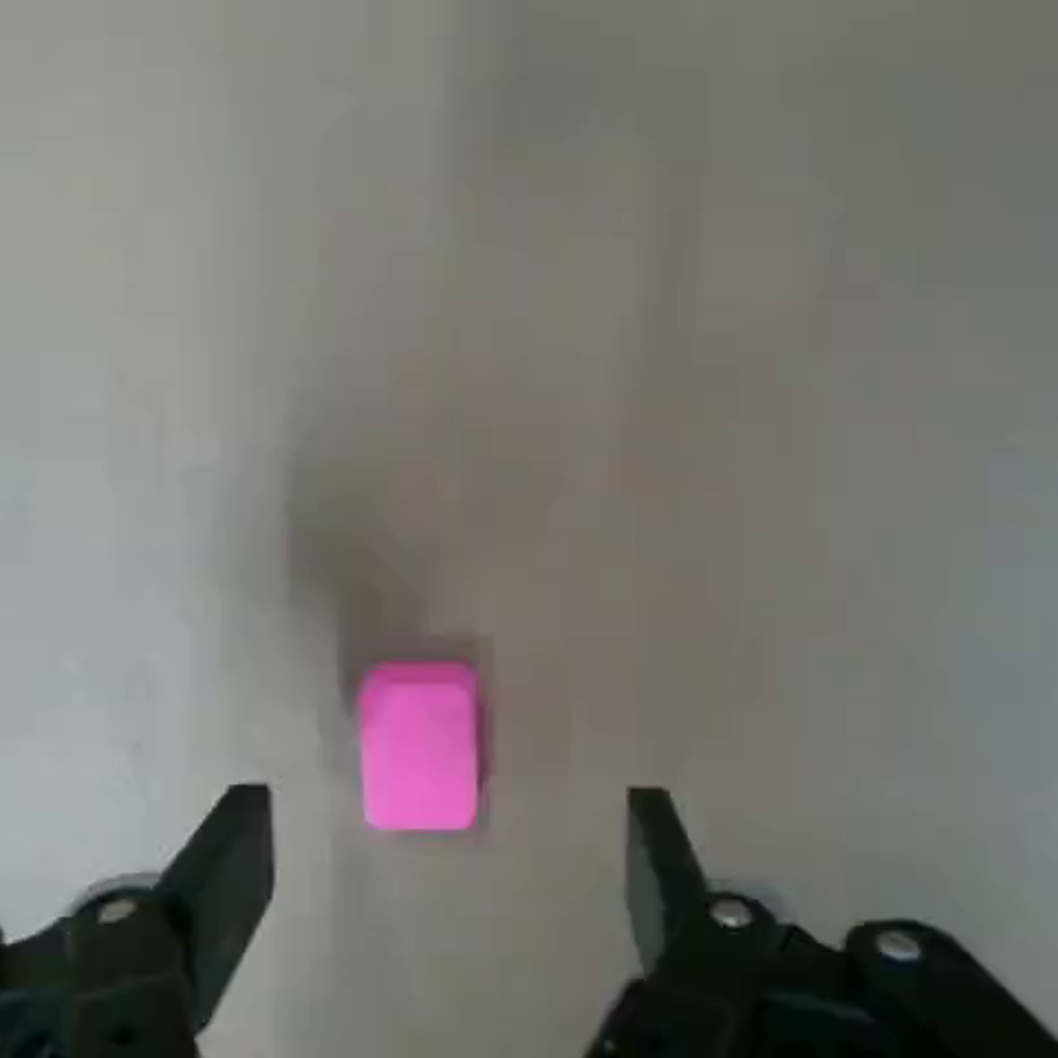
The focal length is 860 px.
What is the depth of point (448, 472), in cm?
17.3
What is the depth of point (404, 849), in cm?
19.2
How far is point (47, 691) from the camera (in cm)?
18.6
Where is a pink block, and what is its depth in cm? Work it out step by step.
Position in the image: (417, 706)
Edge pixels: (417, 664), (417, 829)
Size in pixels = 829 - 664 = 165 px
Physical size ~ 3.4 cm
Depth = focal length * physical size / size in pixels = 860 * 3.4 / 165 = 17.7 cm
